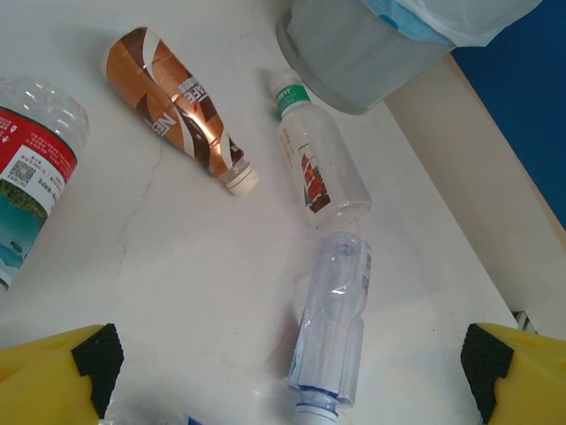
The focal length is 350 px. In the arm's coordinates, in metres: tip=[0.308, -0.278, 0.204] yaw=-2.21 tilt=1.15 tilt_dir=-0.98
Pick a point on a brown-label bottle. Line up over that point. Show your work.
Brown-label bottle: pixel (178, 98)
Spot straight below the gripper: (118, 398)
Error right in the picture ~ -0.020 m, after correcting for the viewing angle (in raw pixels, the point is right of the landing spot)
Error up in the picture ~ 0.216 m
Picture right, in the arm's axes = (cos(yaw), sin(yaw)) = (cos(-2.21), sin(-2.21)) = (-0.597, -0.803)
Picture up, in the arm's axes = (-sin(yaw), cos(yaw)) = (0.803, -0.597)
Move = error right * picture right + error up * picture up = -0.020 * (-0.597, -0.803) + 0.216 * (0.803, -0.597) = (0.185, -0.113) m
Target = tip + move = (0.308, -0.278) + (0.185, -0.113) = (0.493, -0.391) m
Distance to move = sqrt(0.185**2 + (-0.113)**2) = 0.217 m
Lined up before the move (within 0.02 m)? 0.217 >= 0.02, so no
